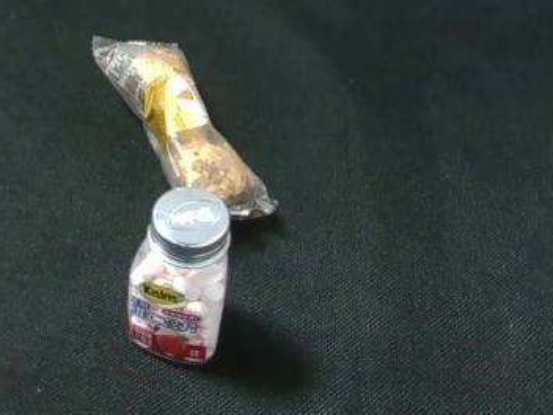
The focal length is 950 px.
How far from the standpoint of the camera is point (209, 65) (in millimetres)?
557

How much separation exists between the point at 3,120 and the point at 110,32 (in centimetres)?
9.4

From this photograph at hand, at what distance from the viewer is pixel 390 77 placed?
576mm

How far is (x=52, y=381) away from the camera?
0.414 meters

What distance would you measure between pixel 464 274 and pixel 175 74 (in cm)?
18.0

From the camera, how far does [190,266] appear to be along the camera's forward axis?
1.240 ft

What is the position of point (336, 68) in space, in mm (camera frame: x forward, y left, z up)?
(573, -36, 84)

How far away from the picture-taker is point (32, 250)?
1.490 ft

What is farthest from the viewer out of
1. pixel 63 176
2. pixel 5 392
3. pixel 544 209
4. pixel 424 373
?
pixel 544 209

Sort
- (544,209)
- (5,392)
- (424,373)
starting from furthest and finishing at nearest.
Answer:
(544,209) → (424,373) → (5,392)

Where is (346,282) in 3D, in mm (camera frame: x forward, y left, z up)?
(473, -34, -37)

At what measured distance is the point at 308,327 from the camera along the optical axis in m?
0.452

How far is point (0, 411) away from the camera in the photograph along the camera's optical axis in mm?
401

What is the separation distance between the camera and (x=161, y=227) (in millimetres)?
370

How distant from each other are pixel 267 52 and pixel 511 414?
0.254 metres

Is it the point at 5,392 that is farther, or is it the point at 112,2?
the point at 112,2

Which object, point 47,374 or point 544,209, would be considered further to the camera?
point 544,209

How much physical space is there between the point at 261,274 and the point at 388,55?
0.628 feet

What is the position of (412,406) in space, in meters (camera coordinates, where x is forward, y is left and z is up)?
(0.434, -0.061, -0.089)

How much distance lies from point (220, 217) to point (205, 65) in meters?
0.198

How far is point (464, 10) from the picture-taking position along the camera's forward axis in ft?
2.072

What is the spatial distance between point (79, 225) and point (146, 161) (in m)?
0.055

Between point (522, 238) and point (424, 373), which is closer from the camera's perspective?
point (424, 373)
